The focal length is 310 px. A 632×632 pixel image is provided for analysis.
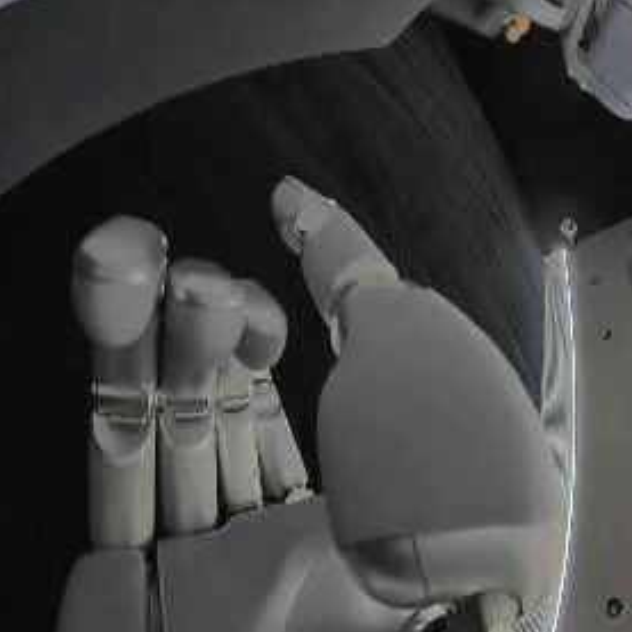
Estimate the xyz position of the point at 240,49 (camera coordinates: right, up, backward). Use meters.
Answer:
(-0.084, 0.242, -0.294)

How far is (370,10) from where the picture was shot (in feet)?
1.380

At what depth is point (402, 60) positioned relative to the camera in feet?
5.108

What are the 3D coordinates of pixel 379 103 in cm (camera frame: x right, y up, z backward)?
(29.7, 78.9, -128.8)

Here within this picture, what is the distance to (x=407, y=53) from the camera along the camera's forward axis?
1.622 meters

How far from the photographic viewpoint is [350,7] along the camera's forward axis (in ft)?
1.227

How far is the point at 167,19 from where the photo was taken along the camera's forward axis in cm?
18.3

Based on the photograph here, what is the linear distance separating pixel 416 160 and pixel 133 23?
142.0 cm

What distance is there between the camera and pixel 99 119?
21.1 centimetres

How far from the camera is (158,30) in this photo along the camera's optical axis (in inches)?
7.30

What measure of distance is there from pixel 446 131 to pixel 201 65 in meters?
1.822

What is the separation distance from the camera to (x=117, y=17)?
0.145 metres

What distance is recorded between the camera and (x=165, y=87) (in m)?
0.253

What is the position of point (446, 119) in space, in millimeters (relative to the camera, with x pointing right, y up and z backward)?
(834, 1008, -1729)
